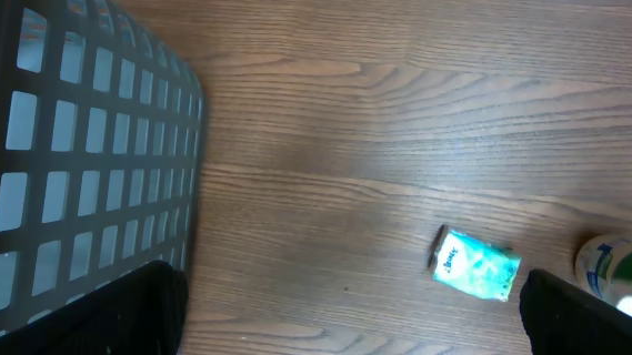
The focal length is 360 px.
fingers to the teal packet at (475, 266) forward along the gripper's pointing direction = 19.1 cm
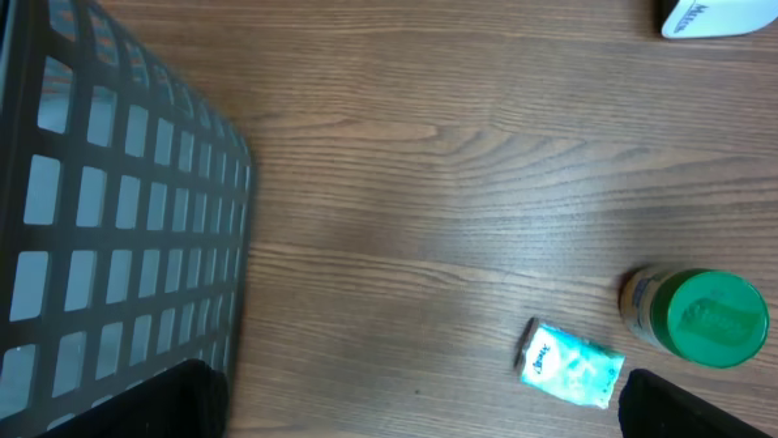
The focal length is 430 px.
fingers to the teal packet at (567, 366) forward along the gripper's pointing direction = 19.1 cm
